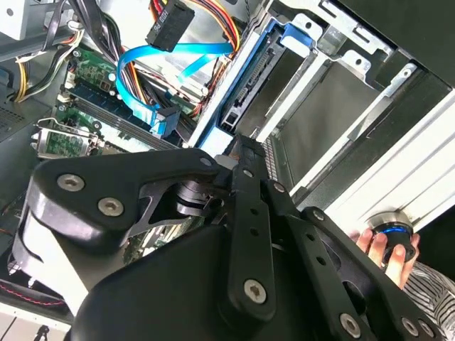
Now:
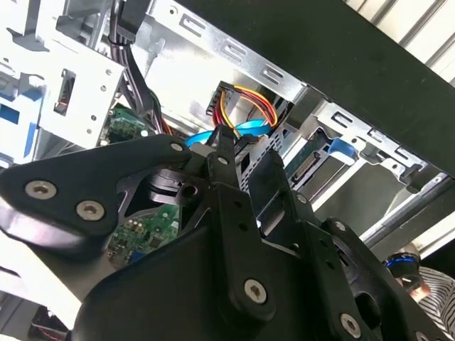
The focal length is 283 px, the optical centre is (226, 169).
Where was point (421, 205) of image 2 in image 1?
[390, 107]
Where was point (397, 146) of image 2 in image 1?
[355, 24]
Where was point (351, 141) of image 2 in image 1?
[305, 27]
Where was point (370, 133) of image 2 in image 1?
[321, 4]
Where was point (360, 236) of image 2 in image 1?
[325, 154]
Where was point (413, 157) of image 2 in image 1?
[375, 40]
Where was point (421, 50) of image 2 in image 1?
out of view
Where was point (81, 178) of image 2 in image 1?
on the gripper
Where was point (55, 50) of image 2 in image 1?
out of view
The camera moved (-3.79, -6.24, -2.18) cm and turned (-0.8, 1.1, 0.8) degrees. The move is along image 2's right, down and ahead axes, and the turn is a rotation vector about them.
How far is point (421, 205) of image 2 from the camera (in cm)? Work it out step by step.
Match in image 1: (390, 107)
Lens distortion: small
With the camera's turn undone = (390, 107) rotated by (0.8, -1.1, -0.8) degrees = (382, 101)
Shift in y = 101 - 205 = -104 px
Pixels from centre = 101 - 169 = -68 px
Depth = (focal length * move down - pixels from centre * move ahead) / shift = (283 * (-6.24) - (-68) * (-2.18)) / (-104) = (-1765.92 - 148.24) / (-104) = -1914.16 / (-104) = 18.4 cm
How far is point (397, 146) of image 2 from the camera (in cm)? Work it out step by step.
Match in image 1: (355, 24)
Lens distortion: small
With the camera's turn undone = (355, 24) rotated by (0.8, -1.1, -0.8) degrees = (347, 18)
Shift in y = 18 - 146 = -128 px
Pixels from centre = 18 - 169 = -151 px
Depth = (focal length * move down - pixels from centre * move ahead) / shift = (283 * (-6.24) - (-151) * (-2.18)) / (-128) = (-1765.92 - 329.18) / (-128) = -2095.1 / (-128) = 16.4 cm
